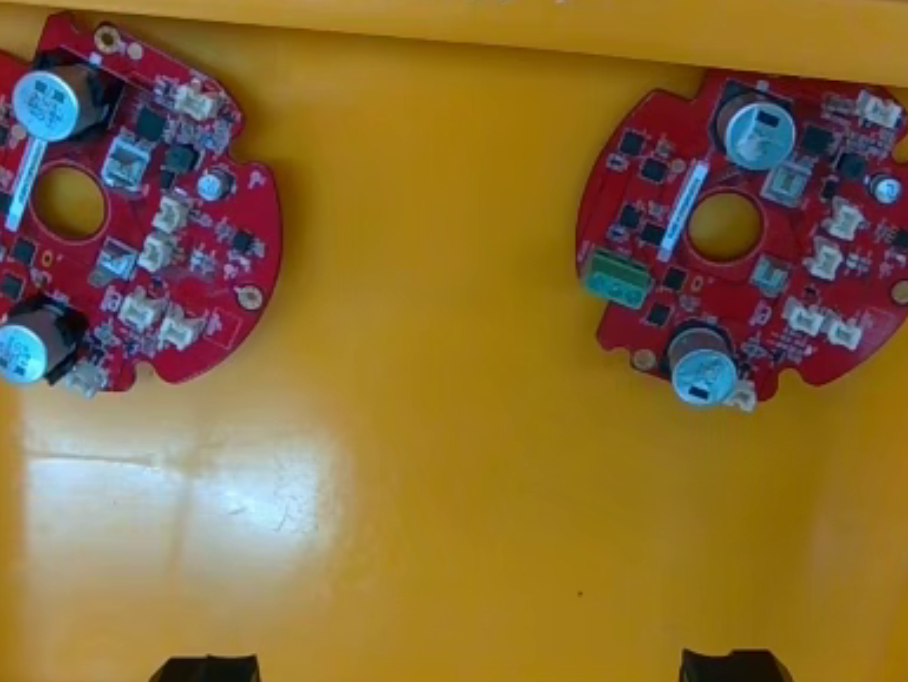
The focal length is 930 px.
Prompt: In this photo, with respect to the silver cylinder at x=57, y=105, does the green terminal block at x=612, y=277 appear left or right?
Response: right

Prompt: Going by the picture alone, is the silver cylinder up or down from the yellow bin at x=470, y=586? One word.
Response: up

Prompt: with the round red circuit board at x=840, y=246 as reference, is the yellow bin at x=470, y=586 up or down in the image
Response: down

